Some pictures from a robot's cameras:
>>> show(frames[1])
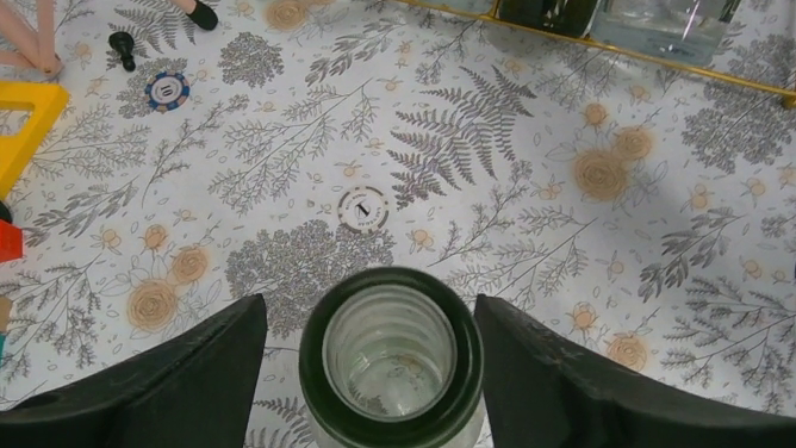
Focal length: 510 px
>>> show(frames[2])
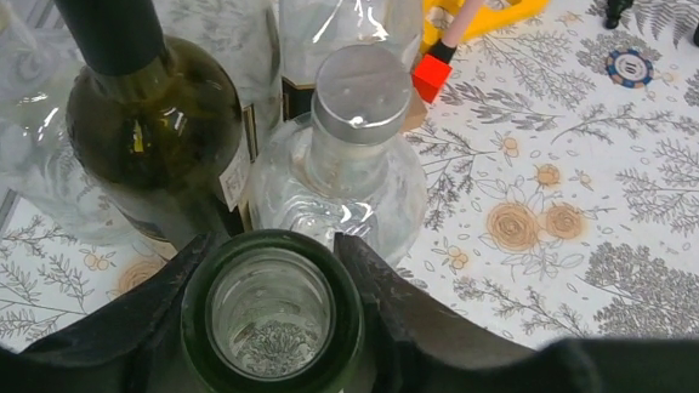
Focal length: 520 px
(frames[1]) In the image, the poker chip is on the left.
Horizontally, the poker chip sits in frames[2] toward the right.
